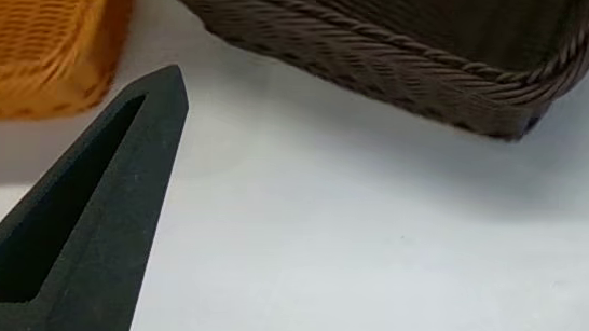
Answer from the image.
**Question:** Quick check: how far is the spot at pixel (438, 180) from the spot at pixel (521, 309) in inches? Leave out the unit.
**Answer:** 3.5

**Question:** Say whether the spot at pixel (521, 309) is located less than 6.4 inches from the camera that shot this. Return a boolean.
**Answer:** False

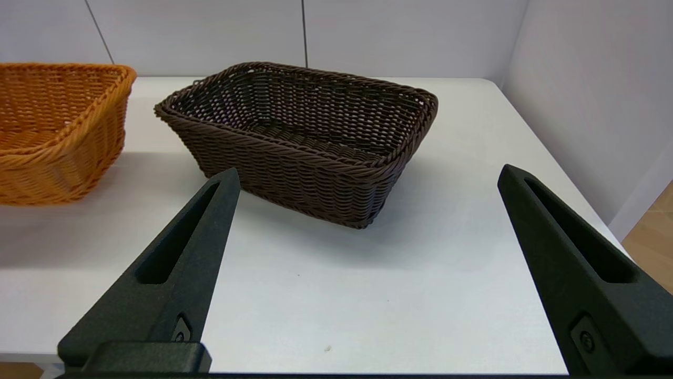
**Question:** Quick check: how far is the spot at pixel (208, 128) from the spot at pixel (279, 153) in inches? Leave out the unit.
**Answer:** 3.3

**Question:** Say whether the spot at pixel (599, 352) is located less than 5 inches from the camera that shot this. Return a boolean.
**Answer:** True

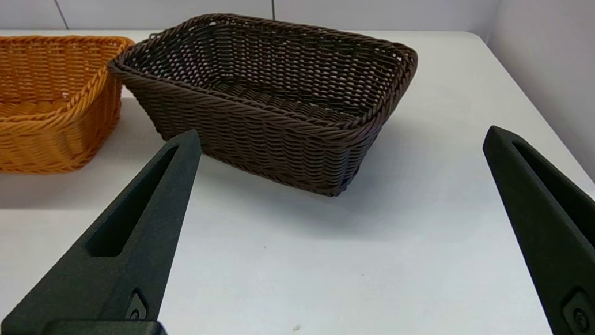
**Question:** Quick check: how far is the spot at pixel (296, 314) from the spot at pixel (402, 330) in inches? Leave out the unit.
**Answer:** 3.0

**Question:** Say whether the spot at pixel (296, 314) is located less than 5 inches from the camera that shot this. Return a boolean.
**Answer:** False

